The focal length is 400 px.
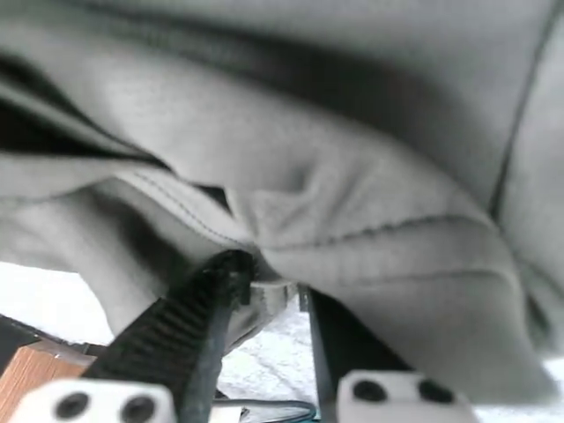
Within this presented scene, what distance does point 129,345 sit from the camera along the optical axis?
0.289ft

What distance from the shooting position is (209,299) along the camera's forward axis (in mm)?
106

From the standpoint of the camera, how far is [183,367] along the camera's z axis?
0.084m

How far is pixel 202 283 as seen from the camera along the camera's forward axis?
0.368ft

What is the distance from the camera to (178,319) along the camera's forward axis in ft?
0.321

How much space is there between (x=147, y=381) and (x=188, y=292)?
0.099 ft

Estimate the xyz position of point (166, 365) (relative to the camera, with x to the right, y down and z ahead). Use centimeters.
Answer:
(-2.3, 3.3, 8.4)

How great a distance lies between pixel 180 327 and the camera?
0.095 metres

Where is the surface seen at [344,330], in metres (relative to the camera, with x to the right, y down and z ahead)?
(0.016, 0.029, 0.094)

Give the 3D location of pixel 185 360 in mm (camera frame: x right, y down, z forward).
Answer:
(-20, 33, 86)

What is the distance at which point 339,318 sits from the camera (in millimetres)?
98

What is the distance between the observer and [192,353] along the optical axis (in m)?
0.089

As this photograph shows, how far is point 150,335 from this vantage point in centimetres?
9.1
